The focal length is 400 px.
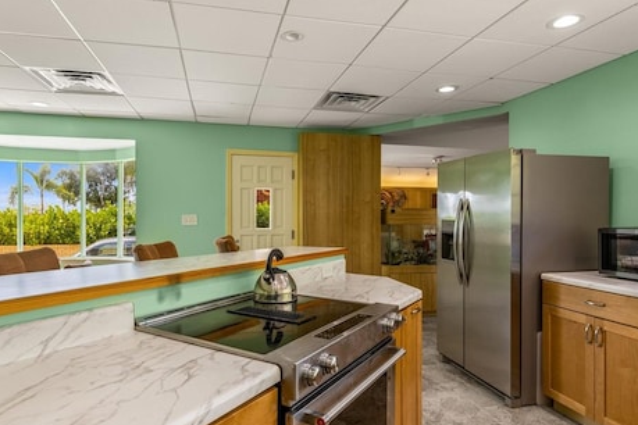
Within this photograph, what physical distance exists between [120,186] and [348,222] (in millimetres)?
3779

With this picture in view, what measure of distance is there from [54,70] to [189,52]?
47.7 inches

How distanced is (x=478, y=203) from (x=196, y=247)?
135 inches

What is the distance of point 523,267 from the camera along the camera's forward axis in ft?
8.98

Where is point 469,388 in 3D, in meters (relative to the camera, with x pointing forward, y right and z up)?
(3.07, 1.15, -1.36)

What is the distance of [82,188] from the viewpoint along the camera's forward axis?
639cm

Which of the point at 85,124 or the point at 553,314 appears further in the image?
the point at 85,124

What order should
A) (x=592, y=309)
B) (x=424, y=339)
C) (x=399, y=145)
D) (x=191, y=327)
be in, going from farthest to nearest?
(x=399, y=145), (x=424, y=339), (x=592, y=309), (x=191, y=327)

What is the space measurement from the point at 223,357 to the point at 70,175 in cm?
658

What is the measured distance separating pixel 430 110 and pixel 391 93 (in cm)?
81

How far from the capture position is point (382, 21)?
2326 mm

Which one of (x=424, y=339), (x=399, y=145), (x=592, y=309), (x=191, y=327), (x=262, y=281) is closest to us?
(x=191, y=327)

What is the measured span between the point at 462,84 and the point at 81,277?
126 inches

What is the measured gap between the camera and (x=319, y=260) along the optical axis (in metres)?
2.49

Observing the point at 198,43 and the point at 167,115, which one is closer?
the point at 198,43

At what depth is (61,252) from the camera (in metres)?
6.41

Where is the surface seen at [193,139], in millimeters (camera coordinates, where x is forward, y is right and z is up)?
(4995, -1587, 918)

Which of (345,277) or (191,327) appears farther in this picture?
(345,277)

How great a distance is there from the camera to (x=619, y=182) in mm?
2925

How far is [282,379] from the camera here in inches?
40.2

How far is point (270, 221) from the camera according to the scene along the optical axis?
5194 mm

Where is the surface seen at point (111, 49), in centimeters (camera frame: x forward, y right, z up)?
(267, -140, 110)

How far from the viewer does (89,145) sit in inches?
230
